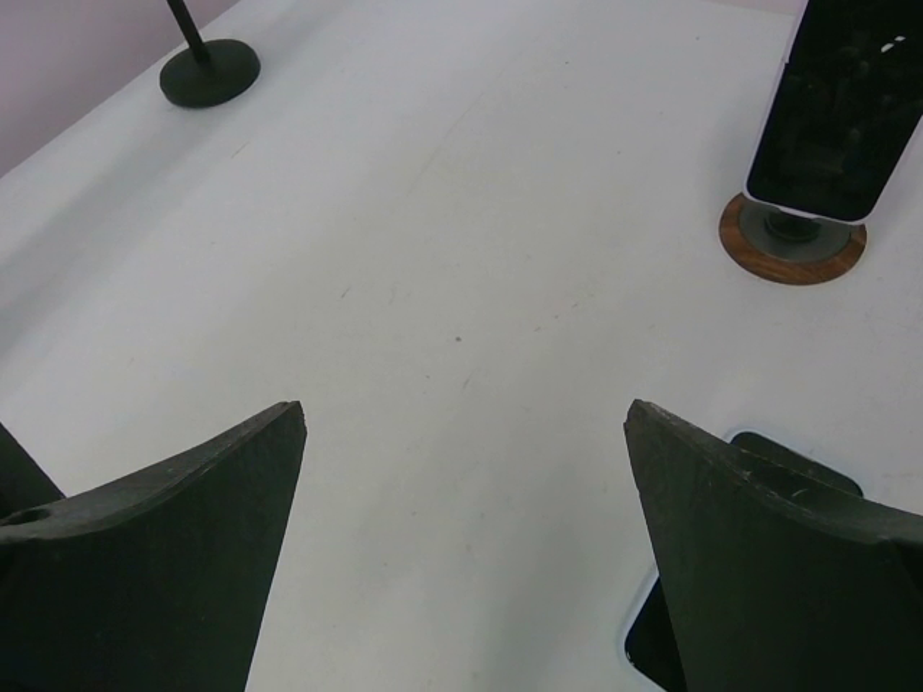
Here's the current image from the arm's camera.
**If the gripper were moved 0.084 m forward, would its fingertips pass beyond the black phone?
(A) No
(B) Yes**
(A) No

**Is my hand over to the right of the black phone?
(A) Yes
(B) No**
(B) No

**From the gripper's fingertips, is the phone stand located at (x=786, y=248) at most 0.47 m away in a straight line?
(A) Yes
(B) No**
(A) Yes

**In this photo, which way must the black phone travel vertically to reach the phone stand located at (x=786, y=248): up or down?
(A) down
(B) up**
(A) down

